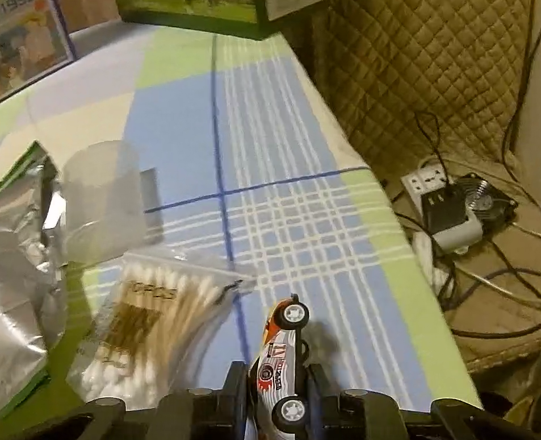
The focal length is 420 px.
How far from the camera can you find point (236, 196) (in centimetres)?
25.8

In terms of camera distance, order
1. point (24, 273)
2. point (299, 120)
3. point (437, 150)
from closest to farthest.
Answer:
point (24, 273) → point (299, 120) → point (437, 150)

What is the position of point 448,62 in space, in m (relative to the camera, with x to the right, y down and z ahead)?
(0.292, -0.269, 0.631)

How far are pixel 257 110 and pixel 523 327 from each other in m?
0.454

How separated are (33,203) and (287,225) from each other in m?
0.159

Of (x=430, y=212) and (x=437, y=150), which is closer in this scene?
(x=430, y=212)

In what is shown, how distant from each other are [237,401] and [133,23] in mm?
574

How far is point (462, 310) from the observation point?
1.736ft

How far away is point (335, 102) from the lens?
64.9 cm

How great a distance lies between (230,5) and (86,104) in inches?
7.00

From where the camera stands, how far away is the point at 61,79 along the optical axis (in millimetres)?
439

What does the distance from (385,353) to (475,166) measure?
0.639m

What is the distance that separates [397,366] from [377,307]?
0.031m

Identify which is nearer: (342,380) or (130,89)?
(342,380)

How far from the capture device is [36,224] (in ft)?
0.765

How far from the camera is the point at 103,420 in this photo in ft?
0.243

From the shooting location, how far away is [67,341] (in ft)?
0.651

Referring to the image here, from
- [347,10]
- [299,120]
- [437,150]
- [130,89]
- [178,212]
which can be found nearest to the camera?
[178,212]

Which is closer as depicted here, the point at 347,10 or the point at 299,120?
the point at 299,120

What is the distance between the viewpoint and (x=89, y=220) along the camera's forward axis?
26.0cm

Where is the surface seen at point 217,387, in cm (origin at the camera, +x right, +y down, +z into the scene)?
(-2.4, 7.2, 17.4)

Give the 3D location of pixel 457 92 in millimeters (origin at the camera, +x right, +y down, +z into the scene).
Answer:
(322, -229, 668)

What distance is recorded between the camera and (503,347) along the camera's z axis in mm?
485
